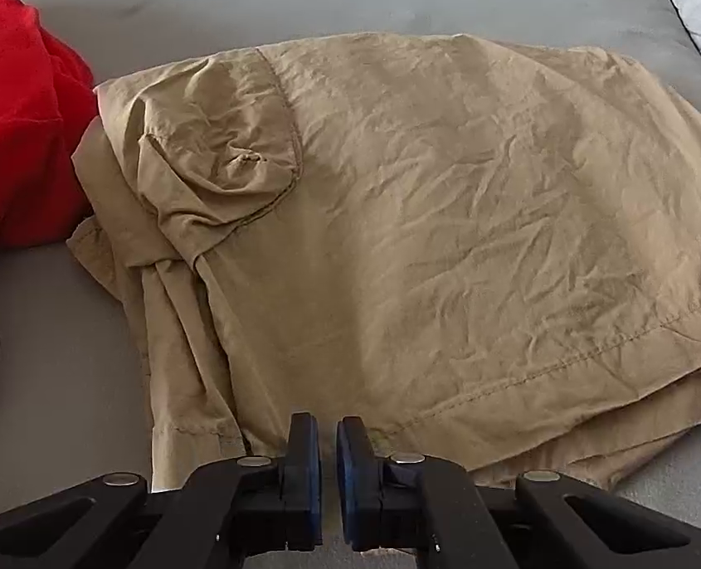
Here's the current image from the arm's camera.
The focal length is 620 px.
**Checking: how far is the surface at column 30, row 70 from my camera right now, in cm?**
Somewhere near 24.4 cm.

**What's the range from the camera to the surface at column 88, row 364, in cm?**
About 20.4 cm from the camera.

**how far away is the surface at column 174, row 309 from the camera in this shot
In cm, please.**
It's 17.8 cm away.

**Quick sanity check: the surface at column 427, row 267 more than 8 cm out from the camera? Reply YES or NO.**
YES

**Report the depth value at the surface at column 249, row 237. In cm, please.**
Looks like 19.4 cm.

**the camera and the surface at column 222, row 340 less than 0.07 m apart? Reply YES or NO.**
NO

